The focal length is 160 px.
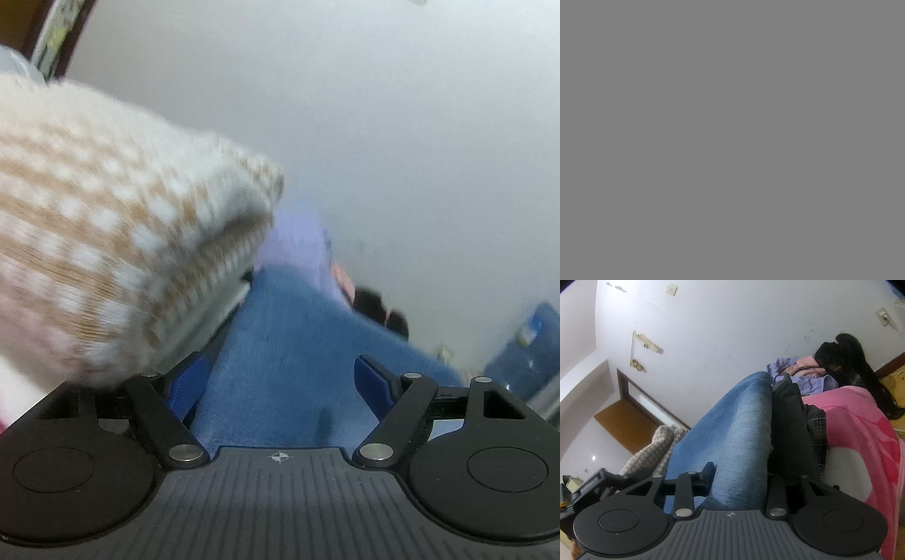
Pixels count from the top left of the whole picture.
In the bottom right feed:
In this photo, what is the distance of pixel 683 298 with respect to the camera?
76.7 cm

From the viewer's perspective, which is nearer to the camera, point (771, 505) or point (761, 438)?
point (771, 505)

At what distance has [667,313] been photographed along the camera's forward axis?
897 millimetres

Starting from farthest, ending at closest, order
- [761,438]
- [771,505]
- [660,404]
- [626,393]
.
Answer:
[626,393] → [660,404] → [761,438] → [771,505]

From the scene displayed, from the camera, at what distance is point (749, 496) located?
0.246 ft

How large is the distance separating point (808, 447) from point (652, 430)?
9.008 ft

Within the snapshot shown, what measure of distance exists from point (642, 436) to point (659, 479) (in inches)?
101.66

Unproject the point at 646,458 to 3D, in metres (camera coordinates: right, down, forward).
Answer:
(-0.146, 0.053, 0.245)

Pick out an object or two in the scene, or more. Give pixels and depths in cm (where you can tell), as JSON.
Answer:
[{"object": "pink blanket", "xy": [862, 431], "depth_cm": 15.7}, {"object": "jeans", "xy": [739, 420]}, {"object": "lilac jacket", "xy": [808, 379], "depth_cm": 37.9}, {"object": "dark garment", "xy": [788, 431]}, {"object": "plaid garment", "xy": [816, 422]}]

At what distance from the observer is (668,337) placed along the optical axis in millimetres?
1066

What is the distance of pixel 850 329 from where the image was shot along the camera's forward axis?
53.5 cm

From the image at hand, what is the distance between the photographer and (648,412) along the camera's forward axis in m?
2.546

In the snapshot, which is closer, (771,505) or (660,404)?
(771,505)

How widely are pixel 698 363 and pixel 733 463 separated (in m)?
1.211

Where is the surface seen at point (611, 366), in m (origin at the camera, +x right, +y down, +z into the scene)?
(-1.850, -0.950, 1.828)

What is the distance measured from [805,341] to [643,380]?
177.6 centimetres

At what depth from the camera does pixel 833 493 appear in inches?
2.47

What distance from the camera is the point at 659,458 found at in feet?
0.859
